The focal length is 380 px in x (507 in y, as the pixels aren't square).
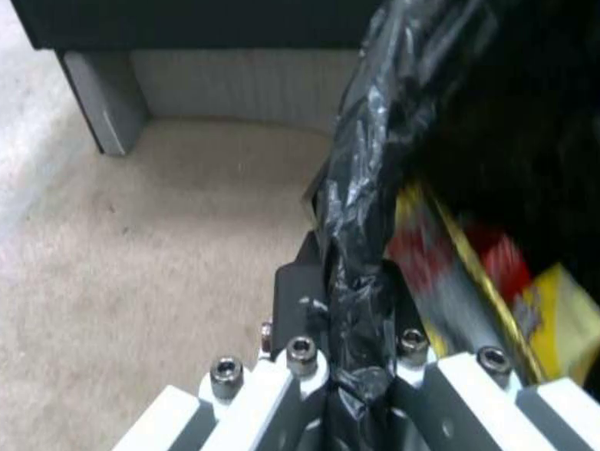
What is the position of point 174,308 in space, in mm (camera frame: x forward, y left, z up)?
(572, 196, -97)

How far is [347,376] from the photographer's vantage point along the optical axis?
0.317 feet

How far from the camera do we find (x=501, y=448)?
0.068 metres

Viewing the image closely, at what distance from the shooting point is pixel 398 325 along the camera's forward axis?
106mm

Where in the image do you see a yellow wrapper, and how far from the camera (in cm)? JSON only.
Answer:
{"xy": [568, 329], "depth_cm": 20.3}

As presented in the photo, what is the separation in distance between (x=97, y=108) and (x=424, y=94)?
0.791 meters

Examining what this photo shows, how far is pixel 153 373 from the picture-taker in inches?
20.21

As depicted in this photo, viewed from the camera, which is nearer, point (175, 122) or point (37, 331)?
point (37, 331)

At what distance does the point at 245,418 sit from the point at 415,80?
0.262ft

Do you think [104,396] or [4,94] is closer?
[104,396]

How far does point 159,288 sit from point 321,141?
14.82 inches

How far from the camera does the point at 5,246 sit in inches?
27.15

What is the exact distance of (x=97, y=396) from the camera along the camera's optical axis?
19.73 inches

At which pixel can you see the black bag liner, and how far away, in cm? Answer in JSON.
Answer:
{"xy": [360, 220], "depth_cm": 10.7}

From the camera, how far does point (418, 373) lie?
97mm

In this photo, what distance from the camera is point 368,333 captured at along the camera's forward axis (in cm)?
9.9

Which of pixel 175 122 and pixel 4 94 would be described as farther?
pixel 4 94

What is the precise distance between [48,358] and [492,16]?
644 mm

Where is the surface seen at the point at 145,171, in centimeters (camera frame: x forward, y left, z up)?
(77.4, 32.5, 8.4)
